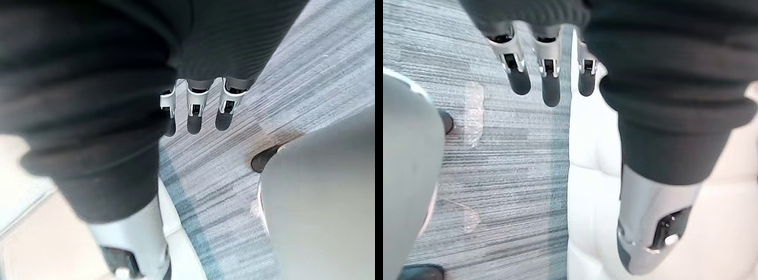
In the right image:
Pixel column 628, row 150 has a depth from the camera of 0.065 m.
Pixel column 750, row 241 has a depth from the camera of 0.383 m.
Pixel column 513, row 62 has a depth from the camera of 0.148 m.
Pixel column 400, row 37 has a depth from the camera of 0.516 m.
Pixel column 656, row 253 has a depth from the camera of 0.080 m.
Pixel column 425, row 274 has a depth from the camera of 0.515 m.
